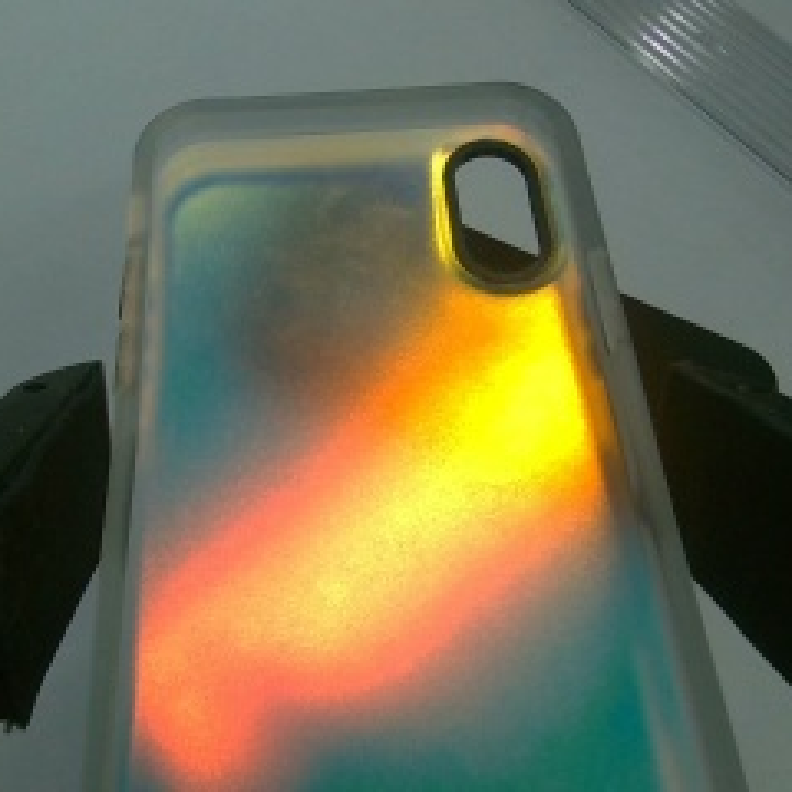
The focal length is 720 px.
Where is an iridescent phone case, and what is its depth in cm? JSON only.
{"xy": [397, 618], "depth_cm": 7.8}
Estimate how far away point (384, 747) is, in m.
0.073
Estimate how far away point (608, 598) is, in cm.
7.8
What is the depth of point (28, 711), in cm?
7.6
